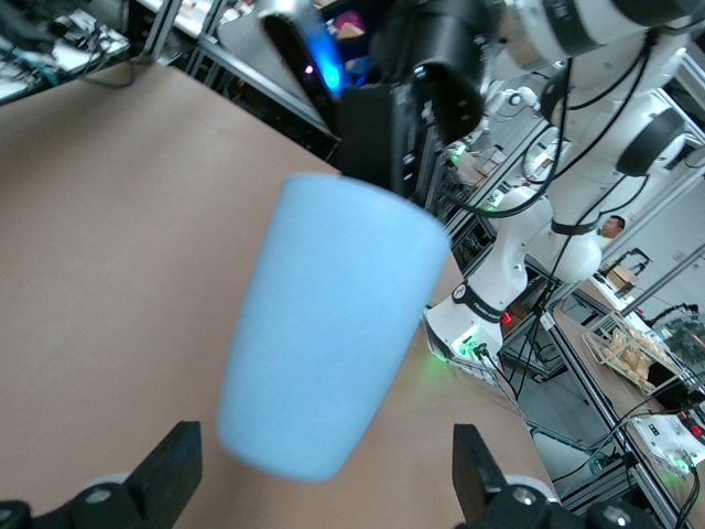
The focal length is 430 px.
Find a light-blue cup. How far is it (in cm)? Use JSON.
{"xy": [350, 258], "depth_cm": 18.9}
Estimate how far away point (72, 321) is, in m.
0.517
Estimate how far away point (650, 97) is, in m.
0.601
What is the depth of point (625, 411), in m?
1.554
